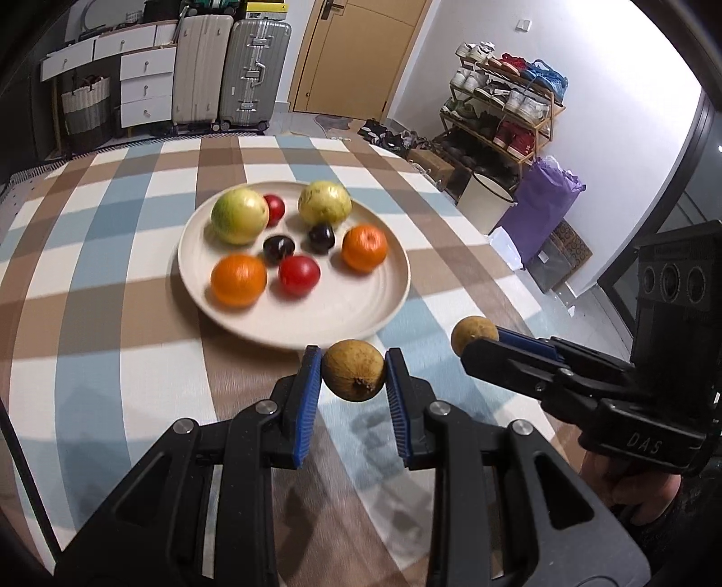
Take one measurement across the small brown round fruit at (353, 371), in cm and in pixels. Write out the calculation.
True size ≈ 2.7 cm
Edge pixels: (353, 339), (353, 402)
Size in pixels = 402 - 339 = 63 px
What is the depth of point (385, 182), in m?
0.40
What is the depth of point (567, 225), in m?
1.10
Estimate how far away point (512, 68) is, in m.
0.90
